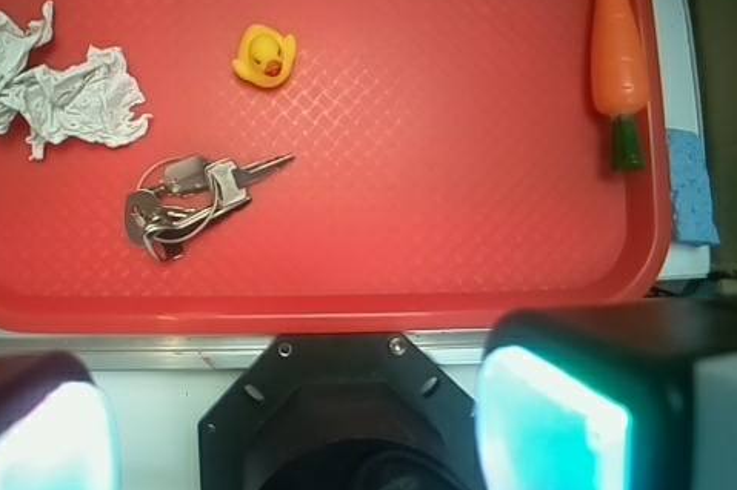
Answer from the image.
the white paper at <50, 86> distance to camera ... 260 mm.
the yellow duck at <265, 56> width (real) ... 31 mm.
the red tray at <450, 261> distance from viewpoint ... 285 mm.
